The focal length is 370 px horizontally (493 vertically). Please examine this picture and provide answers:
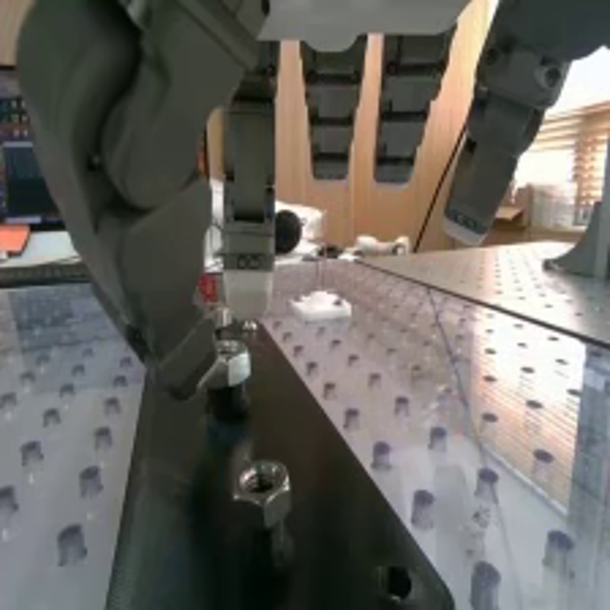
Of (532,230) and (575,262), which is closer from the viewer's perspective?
(575,262)

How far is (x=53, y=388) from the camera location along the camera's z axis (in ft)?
0.625

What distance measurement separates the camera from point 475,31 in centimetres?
318.7

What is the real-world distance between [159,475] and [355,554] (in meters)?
0.062

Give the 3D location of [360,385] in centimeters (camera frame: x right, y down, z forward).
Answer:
(2.5, 3.0, 18.2)

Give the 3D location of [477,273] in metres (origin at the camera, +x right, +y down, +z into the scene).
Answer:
(0.194, -0.026, 0.427)

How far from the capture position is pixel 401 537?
0.091m

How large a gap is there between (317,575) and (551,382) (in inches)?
5.91

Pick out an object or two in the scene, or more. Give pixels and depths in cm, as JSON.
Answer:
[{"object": "black plate", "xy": [178, 532], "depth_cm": 9.3}]

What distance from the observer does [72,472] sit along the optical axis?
0.428 feet

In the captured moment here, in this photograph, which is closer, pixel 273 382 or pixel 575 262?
pixel 273 382

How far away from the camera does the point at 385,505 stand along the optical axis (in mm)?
100

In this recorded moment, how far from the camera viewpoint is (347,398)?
0.559ft

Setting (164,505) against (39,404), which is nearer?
(164,505)

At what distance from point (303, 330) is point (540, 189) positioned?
111.57 inches

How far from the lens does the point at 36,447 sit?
0.469ft

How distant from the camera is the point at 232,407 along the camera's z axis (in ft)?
0.465
